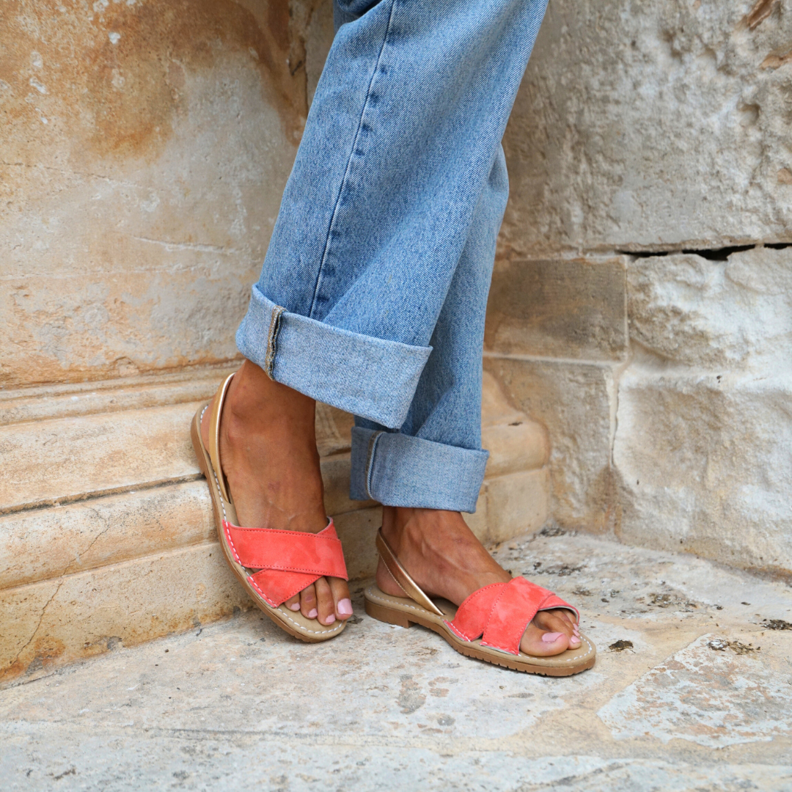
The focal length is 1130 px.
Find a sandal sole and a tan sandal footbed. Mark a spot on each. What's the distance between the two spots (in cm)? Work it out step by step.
Sandal sole: pixel (473, 649), depth ≈ 103.5 cm
Tan sandal footbed: pixel (240, 571), depth ≈ 105.4 cm
Gap across the image ≈ 22.6 cm
Depth gap = 105.4 - 103.5 = 1.9 cm
Distance = sqrt(gap across the image^2 + depth gap^2) = sqrt(22.6^2 + 1.9^2) = 22.7 cm
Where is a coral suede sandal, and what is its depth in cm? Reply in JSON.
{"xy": [268, 547], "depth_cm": 105.6}
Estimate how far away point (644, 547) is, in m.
1.29
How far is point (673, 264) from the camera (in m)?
1.24
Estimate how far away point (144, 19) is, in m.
1.21
